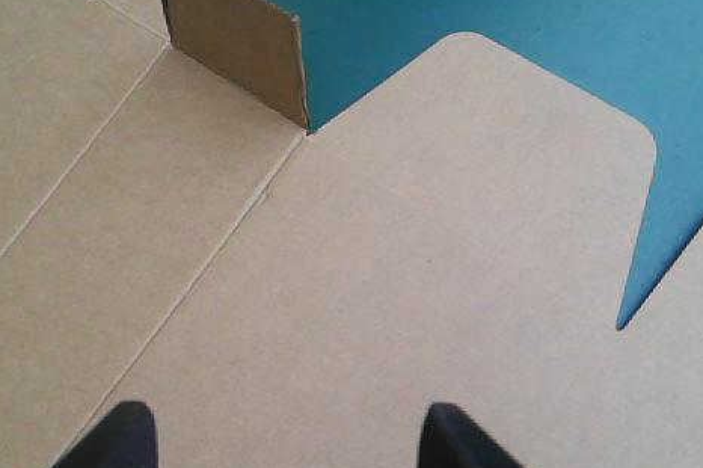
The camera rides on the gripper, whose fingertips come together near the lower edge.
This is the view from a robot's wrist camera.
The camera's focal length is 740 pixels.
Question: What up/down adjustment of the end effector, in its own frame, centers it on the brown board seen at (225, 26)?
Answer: You'd move 2.0 in up.

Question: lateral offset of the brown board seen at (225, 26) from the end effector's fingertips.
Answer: Just about 1.1 in left.

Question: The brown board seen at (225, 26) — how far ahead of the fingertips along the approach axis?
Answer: 11.1 in from the fingertips.

